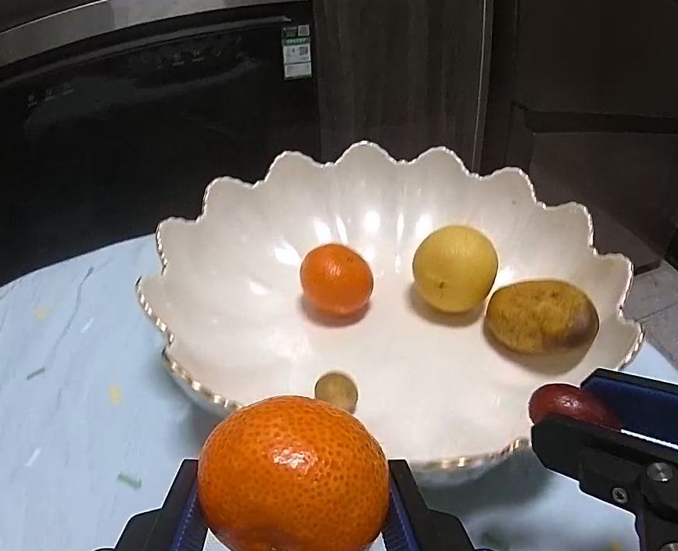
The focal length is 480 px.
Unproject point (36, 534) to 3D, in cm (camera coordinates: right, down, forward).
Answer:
(-15.4, 12.9, 18.3)

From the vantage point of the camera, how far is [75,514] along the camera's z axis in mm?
196

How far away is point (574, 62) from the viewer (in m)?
0.75

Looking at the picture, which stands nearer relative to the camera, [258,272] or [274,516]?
[274,516]

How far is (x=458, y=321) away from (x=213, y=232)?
173mm

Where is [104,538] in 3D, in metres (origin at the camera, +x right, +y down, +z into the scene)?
(-0.114, 0.126, 0.188)

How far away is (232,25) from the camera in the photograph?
617 mm

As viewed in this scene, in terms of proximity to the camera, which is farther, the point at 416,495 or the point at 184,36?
the point at 184,36

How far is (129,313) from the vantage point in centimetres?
32.5

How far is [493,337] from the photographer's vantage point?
294 millimetres

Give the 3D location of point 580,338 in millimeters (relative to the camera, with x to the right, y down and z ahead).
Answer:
(133, 30, 239)

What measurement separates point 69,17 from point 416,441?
0.66 m

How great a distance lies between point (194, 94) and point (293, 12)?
0.634ft

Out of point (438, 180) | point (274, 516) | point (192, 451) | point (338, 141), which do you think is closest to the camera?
point (274, 516)

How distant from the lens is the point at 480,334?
296 millimetres

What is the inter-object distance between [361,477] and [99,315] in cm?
29.2

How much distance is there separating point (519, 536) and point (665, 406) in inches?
4.51

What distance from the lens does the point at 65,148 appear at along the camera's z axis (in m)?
0.61

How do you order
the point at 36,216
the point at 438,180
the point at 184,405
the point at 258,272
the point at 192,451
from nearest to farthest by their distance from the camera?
the point at 192,451 < the point at 184,405 < the point at 258,272 < the point at 438,180 < the point at 36,216

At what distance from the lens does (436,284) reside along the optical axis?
0.942ft

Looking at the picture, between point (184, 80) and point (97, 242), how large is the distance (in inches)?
11.74

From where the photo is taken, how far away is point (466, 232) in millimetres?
292

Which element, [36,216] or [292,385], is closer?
[292,385]
